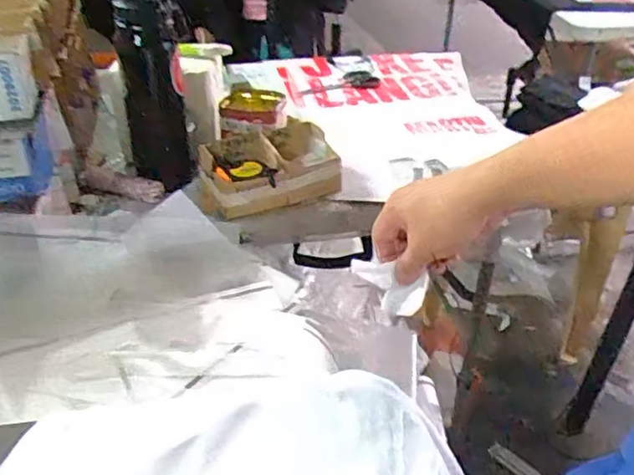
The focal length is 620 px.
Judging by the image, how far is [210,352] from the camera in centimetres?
66.9

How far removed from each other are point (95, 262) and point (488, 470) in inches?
37.79

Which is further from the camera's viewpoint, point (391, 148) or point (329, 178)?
point (391, 148)

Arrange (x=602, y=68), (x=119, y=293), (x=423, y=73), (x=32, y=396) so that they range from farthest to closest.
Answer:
(x=602, y=68) > (x=423, y=73) > (x=119, y=293) > (x=32, y=396)

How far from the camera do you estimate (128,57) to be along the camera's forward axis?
2.613ft

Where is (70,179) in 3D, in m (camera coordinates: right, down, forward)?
(-0.328, -0.077, 0.826)

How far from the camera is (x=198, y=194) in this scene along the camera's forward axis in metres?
0.880

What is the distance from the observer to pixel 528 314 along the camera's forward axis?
174.1 cm

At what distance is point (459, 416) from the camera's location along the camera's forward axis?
137.9 centimetres

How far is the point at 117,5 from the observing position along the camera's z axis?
75.8cm

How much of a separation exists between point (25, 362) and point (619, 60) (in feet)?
5.850

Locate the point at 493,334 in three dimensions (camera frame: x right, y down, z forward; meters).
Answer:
(0.473, 0.258, 1.658)

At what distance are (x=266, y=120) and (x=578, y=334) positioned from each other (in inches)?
45.32

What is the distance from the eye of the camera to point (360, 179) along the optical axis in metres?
0.867

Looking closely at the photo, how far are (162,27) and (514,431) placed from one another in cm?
109.2

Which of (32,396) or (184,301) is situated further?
(184,301)

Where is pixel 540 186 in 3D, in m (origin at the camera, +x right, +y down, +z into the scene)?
(0.165, -0.037, 0.457)

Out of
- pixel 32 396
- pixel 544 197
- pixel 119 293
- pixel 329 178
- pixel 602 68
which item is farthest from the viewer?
pixel 602 68

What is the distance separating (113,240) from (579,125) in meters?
0.518

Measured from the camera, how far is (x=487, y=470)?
1.295 m

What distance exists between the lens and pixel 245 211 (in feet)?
2.736

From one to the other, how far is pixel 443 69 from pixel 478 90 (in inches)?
61.93

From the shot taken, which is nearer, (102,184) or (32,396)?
(32,396)
